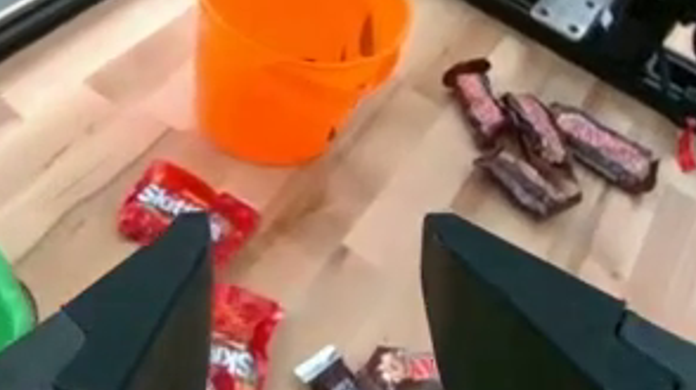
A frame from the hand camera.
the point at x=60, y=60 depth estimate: 542 mm
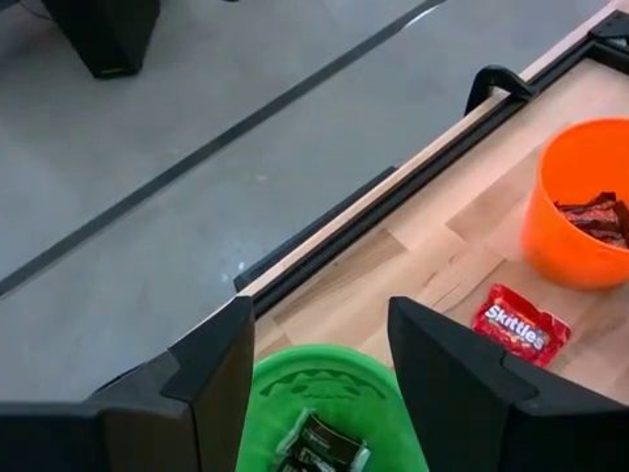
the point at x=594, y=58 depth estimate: 609 mm
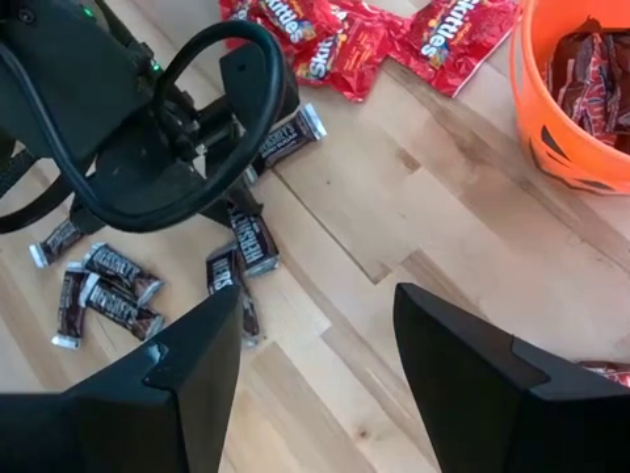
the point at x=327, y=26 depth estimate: 344 mm
